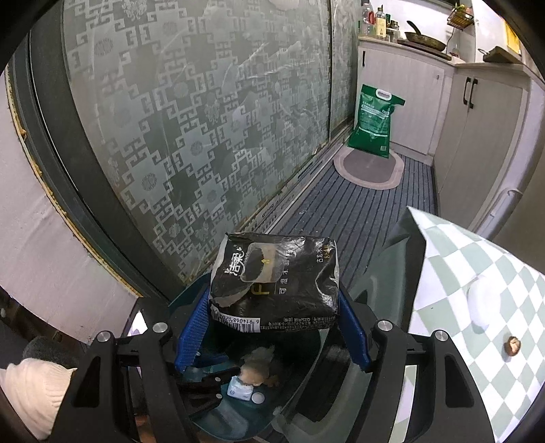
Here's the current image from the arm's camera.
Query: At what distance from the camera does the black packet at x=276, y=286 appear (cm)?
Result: 10.2 cm.
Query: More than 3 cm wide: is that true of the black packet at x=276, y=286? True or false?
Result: True.
